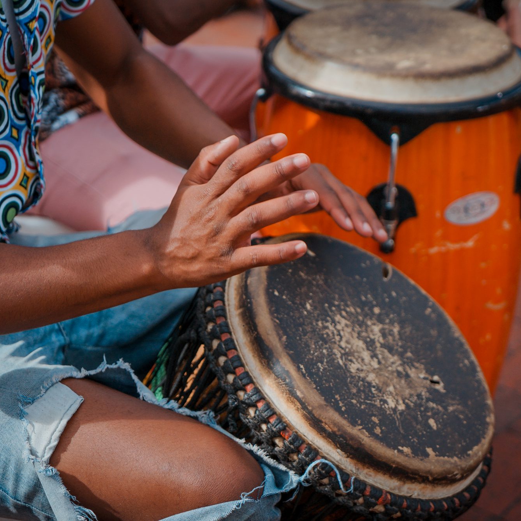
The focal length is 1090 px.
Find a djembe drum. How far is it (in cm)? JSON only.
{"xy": [338, 384], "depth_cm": 106.0}
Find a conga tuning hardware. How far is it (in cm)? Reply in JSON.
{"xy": [390, 199], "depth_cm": 129.4}
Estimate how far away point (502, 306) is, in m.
1.402
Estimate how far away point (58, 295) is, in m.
0.967
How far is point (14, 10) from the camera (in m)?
1.087
